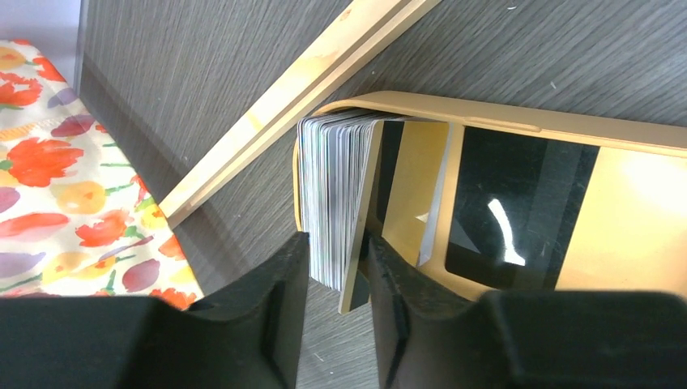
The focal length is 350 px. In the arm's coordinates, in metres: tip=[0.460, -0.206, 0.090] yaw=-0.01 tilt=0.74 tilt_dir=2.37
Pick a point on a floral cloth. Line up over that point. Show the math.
Floral cloth: pixel (89, 245)
Going straight down, the gripper lands at: (339, 237)
Gap right in the image ≈ -0.202 m
Gap up in the image ≈ -0.055 m
Image right, in the arm's axes = (cos(yaw), sin(yaw)) = (cos(-0.01), sin(-0.01)) = (1.000, -0.010)
Image up, in the arm's axes = (-sin(yaw), cos(yaw)) = (0.010, 1.000)
Move = gap right × image right + gap up × image up = -0.202 × (1.000, -0.010) + (-0.055) × (0.010, 1.000) = (-0.203, -0.053) m
New position = tip + move = (0.460, -0.206) + (-0.203, -0.053) = (0.257, -0.259) m
Distance to move = √((-0.203)² + (-0.053)²) = 0.210 m
Lined up before moving (within 0.02 m)? 0.210 ≥ 0.02, so no
